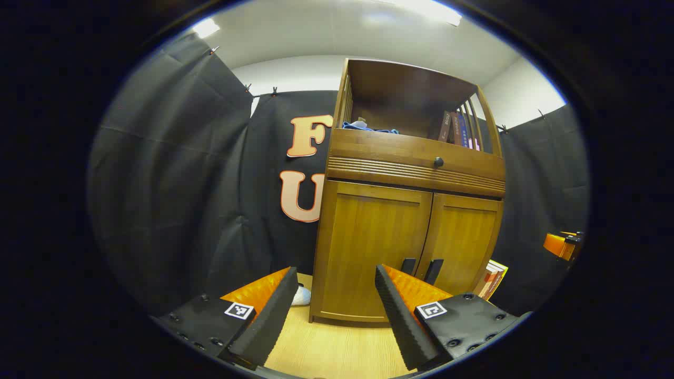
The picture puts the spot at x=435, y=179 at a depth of 38.8 centimetres.
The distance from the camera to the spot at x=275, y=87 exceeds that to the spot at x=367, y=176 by 68.7 centimetres.
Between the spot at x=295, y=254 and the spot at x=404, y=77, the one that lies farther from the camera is the spot at x=295, y=254.
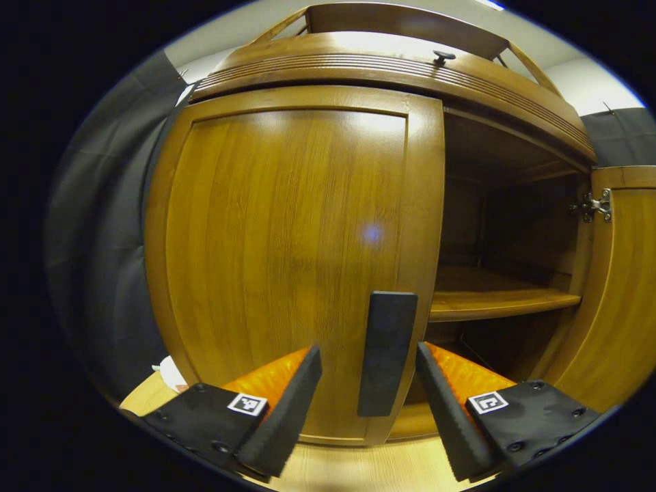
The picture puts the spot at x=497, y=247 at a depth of 39.2 centimetres.
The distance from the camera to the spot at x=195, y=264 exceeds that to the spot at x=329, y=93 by 3.7 centimetres.
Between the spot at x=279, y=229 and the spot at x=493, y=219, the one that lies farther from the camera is the spot at x=493, y=219.
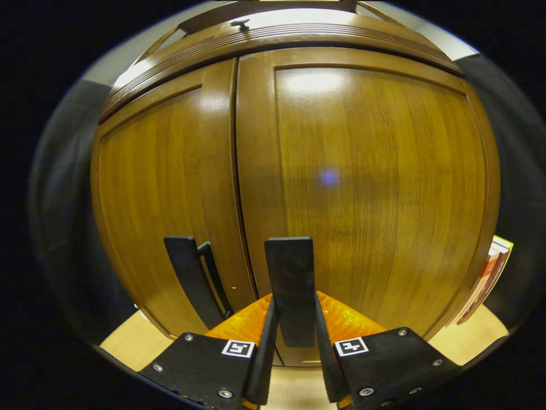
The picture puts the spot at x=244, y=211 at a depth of 15.9 centimetres.
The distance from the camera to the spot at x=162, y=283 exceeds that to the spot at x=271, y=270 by 8.1 centimetres.
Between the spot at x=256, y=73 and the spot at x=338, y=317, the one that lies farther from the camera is the spot at x=256, y=73.
